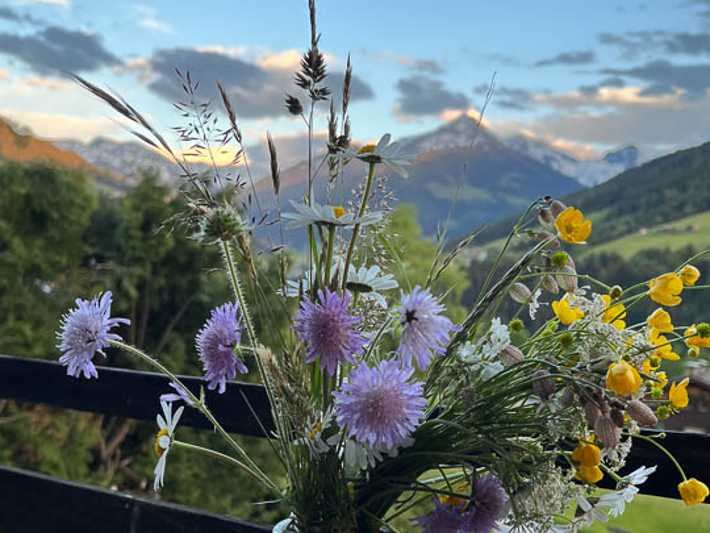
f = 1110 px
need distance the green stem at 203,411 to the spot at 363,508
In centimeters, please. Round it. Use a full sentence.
The distance separating the green stem at 203,411 and the spot at 363,508 is roughly 13 cm.

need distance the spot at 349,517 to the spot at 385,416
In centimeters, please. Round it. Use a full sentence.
The distance separating the spot at 349,517 and the spot at 385,416 is roughly 13 cm.

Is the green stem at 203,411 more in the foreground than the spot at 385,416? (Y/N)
N

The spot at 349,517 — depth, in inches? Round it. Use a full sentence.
The range from the camera to the spot at 349,517 is 29 in.

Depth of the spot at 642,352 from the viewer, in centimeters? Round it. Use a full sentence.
Along the camera's viewing axis, the spot at 642,352 is 68 cm out.

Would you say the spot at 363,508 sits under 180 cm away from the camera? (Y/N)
Y

